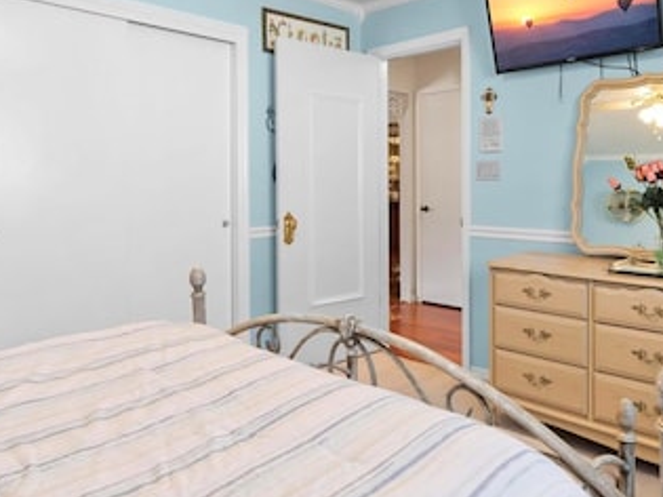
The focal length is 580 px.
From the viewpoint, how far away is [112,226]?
3.12 meters

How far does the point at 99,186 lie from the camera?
307cm

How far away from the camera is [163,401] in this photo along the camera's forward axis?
52.4 inches

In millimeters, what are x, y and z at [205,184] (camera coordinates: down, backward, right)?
(-378, -3451, -676)

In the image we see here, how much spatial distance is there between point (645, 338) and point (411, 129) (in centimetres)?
388

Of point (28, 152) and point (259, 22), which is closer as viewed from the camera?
point (28, 152)

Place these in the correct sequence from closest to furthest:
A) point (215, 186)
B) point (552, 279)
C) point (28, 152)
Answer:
point (552, 279), point (28, 152), point (215, 186)

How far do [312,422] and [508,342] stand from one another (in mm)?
1751

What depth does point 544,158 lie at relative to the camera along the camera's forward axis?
2983 millimetres

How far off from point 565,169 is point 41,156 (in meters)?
2.54

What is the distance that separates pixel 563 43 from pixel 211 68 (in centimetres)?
197

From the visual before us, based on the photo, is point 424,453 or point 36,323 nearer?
point 424,453

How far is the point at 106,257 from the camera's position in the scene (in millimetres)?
3115

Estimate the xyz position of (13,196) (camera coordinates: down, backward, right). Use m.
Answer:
(-0.25, -2.87, -1.36)

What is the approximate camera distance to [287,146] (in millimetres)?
3528

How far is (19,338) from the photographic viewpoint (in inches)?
116

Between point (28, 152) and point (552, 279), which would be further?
point (28, 152)

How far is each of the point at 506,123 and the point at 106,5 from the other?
214cm

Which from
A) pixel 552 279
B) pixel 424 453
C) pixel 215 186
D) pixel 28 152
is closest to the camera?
pixel 424 453

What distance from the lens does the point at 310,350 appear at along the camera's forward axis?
12.1ft

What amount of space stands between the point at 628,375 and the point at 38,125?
2813 millimetres

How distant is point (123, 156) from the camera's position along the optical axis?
3.14 meters

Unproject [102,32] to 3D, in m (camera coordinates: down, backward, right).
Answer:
(-1.07, -3.02, -1.08)
